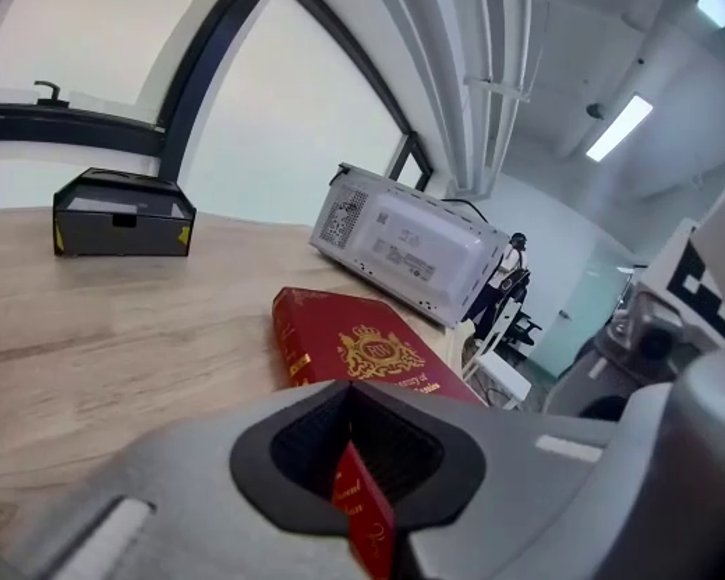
The Euclidean distance from the surface at <529, 304> to the surface at <163, 211> measures four hundred sixteen centimetres.
Looking through the camera, the surface at <163, 211> is about twenty-two centimetres away.
The estimated distance from the surface at <258, 241> to the surface at <444, 434> is fifty-two centimetres.
The surface at <258, 241> sits forty-seven centimetres from the camera.
Between the surface at <495, 222> and the surface at <425, 386>, the distance is three hundred eighty-four centimetres.
The surface at <425, 386> has a depth from the camera of twenty centimetres.
In camera coordinates, the surface at <389, 413> has a depth of eight centimetres.
